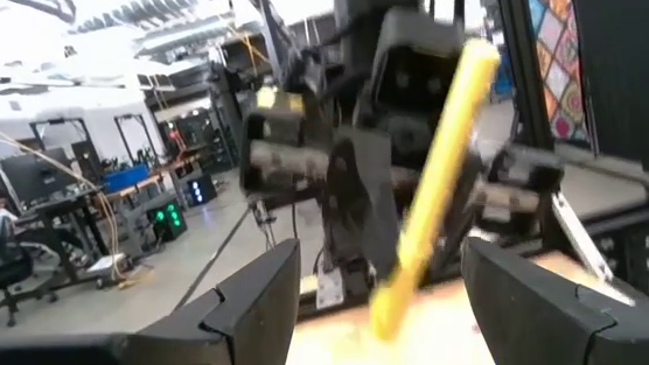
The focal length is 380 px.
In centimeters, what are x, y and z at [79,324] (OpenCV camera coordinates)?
(-199.1, 116.2, 315.3)

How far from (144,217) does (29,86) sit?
2.21 meters

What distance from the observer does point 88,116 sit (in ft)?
16.95

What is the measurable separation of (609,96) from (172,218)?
4.83m

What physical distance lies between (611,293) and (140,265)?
176.13 inches

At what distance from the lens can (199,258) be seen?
389.6 cm

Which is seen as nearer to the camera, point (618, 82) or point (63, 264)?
point (618, 82)

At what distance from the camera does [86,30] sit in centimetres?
447.5

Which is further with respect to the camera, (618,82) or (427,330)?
(618,82)

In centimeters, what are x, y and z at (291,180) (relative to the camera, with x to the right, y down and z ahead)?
(-2.0, -0.1, 23.3)

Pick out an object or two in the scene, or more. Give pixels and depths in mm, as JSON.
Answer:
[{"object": "marker", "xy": [437, 192], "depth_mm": 133}]

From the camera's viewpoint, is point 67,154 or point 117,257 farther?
point 67,154

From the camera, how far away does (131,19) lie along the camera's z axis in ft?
14.22

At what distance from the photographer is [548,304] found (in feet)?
0.21

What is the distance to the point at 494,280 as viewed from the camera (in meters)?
0.08

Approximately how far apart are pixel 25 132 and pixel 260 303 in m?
6.16

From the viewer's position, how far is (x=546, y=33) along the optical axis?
3.33m

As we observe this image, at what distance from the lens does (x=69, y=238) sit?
4.26 m
